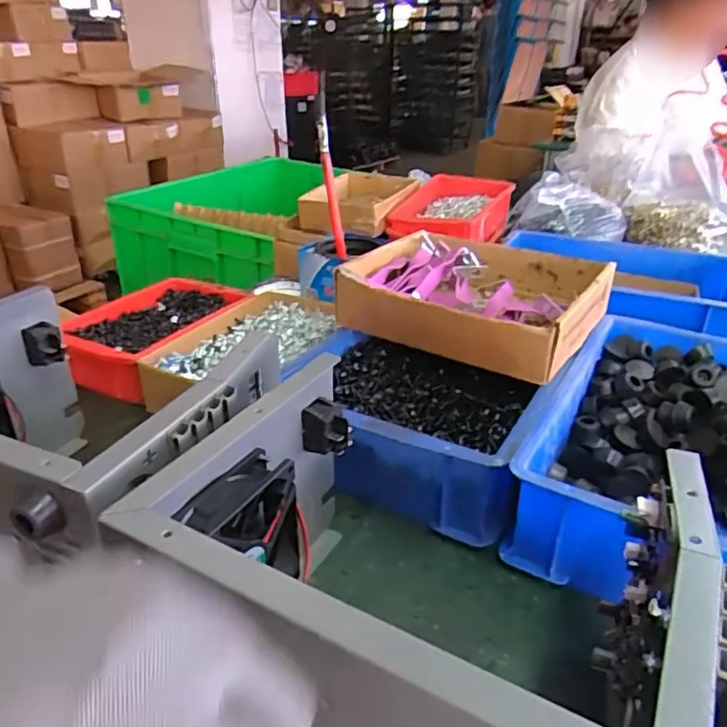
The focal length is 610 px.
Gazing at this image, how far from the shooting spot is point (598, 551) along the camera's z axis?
39.5 cm

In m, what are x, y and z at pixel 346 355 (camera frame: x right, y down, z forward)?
(-0.016, -0.008, 0.569)

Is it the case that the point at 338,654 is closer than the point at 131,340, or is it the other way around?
the point at 338,654

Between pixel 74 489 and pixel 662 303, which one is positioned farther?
pixel 662 303

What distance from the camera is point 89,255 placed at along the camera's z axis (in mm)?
2629

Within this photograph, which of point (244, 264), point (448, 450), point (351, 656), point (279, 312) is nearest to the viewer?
point (351, 656)

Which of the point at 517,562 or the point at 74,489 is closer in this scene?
the point at 74,489

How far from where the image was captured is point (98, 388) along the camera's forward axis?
0.612 meters

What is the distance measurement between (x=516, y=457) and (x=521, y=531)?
0.053 metres

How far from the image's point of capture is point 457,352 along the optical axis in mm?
525

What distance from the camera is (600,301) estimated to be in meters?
0.572

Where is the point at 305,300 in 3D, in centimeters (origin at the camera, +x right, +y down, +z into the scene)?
(-6.8, -7.5, 72.0)

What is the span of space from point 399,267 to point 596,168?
0.667 m

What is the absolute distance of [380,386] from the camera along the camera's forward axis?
1.820ft

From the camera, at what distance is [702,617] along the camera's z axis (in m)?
0.213

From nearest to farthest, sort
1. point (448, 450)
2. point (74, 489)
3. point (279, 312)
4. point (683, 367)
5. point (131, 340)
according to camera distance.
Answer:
1. point (74, 489)
2. point (448, 450)
3. point (683, 367)
4. point (131, 340)
5. point (279, 312)

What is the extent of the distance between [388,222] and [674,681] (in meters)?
0.735

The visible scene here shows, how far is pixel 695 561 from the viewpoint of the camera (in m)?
0.237

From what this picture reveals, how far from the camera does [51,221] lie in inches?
96.14

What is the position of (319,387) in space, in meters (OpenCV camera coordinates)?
(-0.028, 0.015, 0.392)

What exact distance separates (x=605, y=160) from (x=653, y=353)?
0.645m

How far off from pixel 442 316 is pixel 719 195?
2.138 ft

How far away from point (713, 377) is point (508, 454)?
0.789ft
